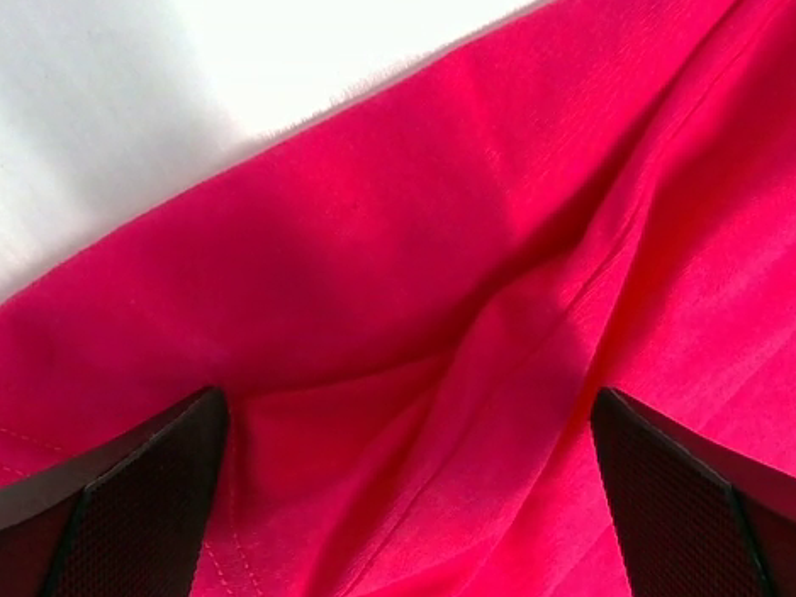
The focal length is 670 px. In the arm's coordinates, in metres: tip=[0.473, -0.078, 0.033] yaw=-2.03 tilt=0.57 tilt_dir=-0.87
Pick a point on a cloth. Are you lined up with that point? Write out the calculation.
Cloth: pixel (676, 190)
Where the gripper would land: (407, 407)
Offset right in the picture ~ 0.058 m
Offset up in the picture ~ 0.047 m
Picture right, in the arm's axes = (cos(yaw), sin(yaw)) = (cos(-2.03), sin(-2.03)) = (-0.443, -0.896)
Picture up, in the arm's axes = (-sin(yaw), cos(yaw)) = (0.896, -0.443)
Move = offset right * picture right + offset up * picture up = 0.058 * (-0.443, -0.896) + 0.047 * (0.896, -0.443) = (0.016, -0.073) m
New position = tip + move = (0.473, -0.078) + (0.016, -0.073) = (0.489, -0.151) m
Length of the move = sqrt(0.016**2 + (-0.073)**2) = 0.075 m
Lined up (within 0.02 m)? 0.075 >= 0.02, so no
